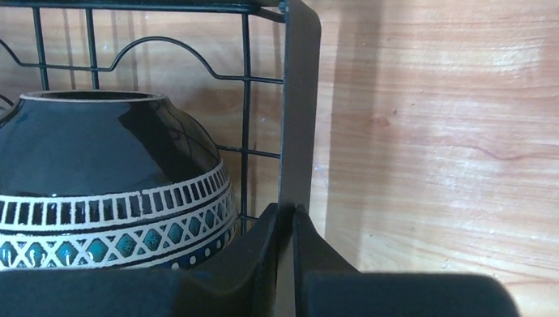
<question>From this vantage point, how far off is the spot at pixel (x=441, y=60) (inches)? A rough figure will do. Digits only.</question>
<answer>6</answer>
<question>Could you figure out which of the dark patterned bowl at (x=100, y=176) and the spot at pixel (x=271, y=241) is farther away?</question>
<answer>dark patterned bowl at (x=100, y=176)</answer>
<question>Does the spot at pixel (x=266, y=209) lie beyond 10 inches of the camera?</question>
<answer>nope</answer>
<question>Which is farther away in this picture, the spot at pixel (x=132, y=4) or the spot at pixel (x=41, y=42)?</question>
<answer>spot at pixel (x=41, y=42)</answer>
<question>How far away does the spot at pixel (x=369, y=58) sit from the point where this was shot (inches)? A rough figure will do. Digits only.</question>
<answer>7</answer>
